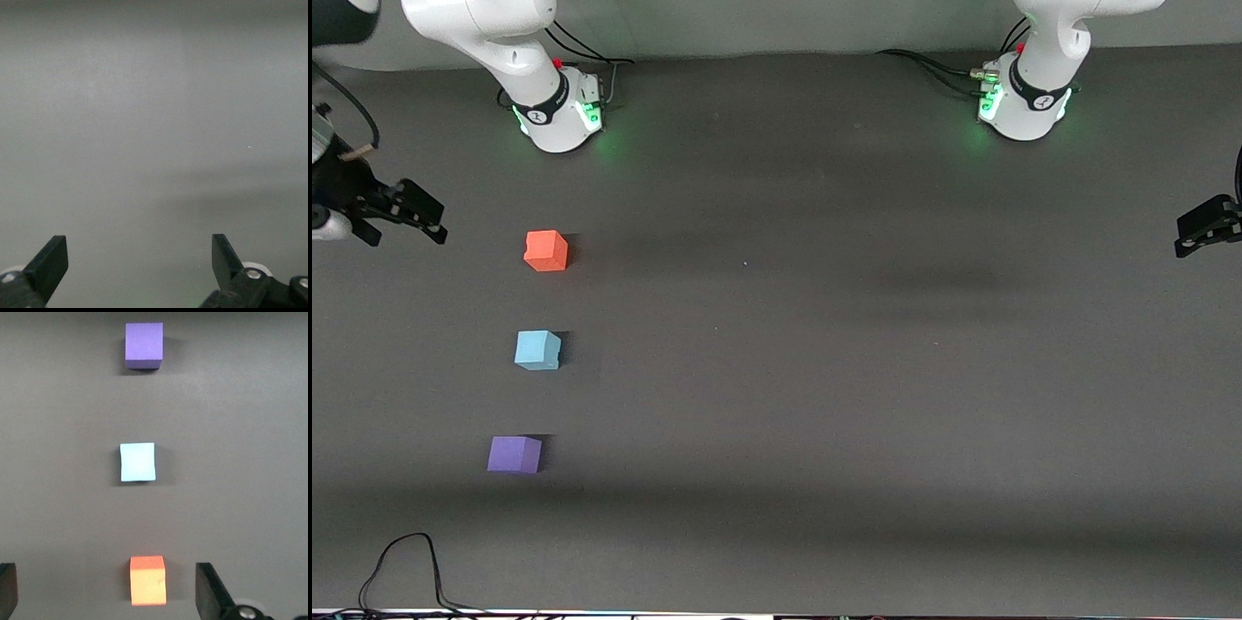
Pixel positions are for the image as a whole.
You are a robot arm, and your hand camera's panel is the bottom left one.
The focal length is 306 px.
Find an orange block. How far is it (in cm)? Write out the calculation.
Position in the image: (148, 579)
Edge pixels: (147, 557), (148, 605)
Apparent span = √((148 − 147)² + (605 − 557)²) = 48 px
Actual span ≈ 8.4 cm
Depth = focal length × actual span / apparent span = 306 × 8.4 / 48 = 53.6 cm
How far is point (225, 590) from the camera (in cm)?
12.1
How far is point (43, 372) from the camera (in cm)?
56.9
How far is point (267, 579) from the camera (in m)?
0.574
